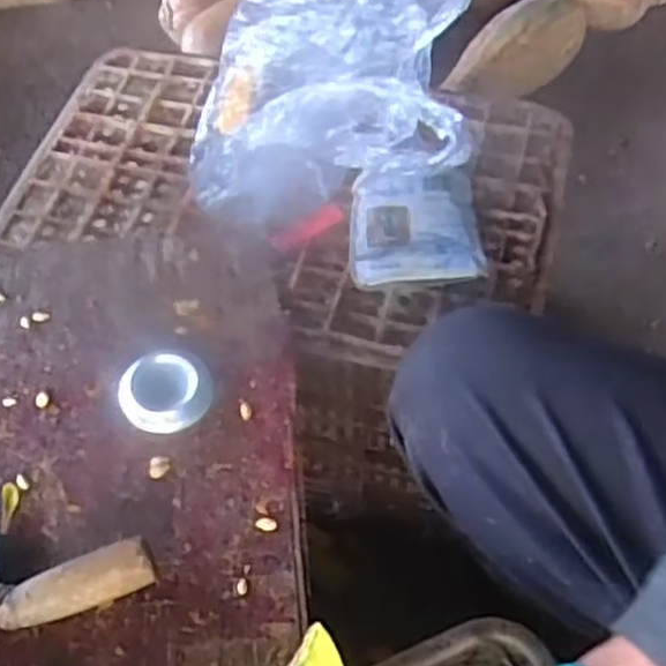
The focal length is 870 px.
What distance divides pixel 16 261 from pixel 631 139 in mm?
906

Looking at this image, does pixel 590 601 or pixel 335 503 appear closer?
pixel 590 601

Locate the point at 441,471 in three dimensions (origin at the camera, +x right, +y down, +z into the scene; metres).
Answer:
(0.070, 0.090, 0.565)

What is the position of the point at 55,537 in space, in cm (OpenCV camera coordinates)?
(-17.9, 13.2, 55.1)

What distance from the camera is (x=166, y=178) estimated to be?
2.853 feet

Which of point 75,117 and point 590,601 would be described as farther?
point 75,117

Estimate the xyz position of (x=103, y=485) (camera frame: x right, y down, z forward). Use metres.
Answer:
(-0.153, 0.102, 0.573)

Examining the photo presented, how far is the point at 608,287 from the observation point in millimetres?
1129

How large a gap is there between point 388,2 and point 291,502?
44.9cm

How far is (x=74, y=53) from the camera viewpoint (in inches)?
58.96

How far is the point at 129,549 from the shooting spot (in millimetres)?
518

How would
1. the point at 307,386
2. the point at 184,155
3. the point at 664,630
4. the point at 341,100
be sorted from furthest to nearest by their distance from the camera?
the point at 184,155, the point at 307,386, the point at 341,100, the point at 664,630

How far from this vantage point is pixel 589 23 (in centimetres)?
138.0

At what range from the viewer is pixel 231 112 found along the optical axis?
0.847 metres

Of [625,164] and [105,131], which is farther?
[625,164]

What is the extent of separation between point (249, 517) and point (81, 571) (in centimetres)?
11.1

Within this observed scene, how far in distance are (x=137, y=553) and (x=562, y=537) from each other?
0.834 ft

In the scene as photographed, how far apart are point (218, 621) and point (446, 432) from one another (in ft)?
0.597

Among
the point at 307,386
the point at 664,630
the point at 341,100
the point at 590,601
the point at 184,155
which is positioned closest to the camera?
the point at 664,630

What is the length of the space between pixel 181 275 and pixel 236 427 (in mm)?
148

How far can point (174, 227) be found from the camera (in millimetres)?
831

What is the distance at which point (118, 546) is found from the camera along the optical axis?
0.520m

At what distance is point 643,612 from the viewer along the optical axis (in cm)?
42.0
